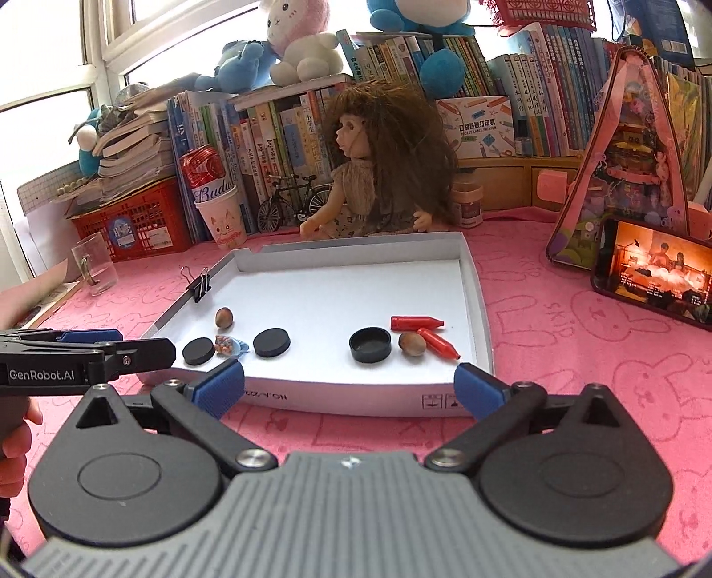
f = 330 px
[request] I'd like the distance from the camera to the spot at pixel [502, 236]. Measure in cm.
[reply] 41.7 centimetres.
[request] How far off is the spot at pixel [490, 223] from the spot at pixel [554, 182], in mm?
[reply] 147 millimetres or so.
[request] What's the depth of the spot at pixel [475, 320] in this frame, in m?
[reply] Approximately 0.260 metres.
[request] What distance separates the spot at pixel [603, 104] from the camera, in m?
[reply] The camera is 0.213 metres from the spot at pixel [603, 104].
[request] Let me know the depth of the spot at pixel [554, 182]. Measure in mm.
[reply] The spot at pixel [554, 182] sits about 322 millimetres away.
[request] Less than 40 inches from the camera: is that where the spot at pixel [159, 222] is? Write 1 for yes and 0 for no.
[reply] 1
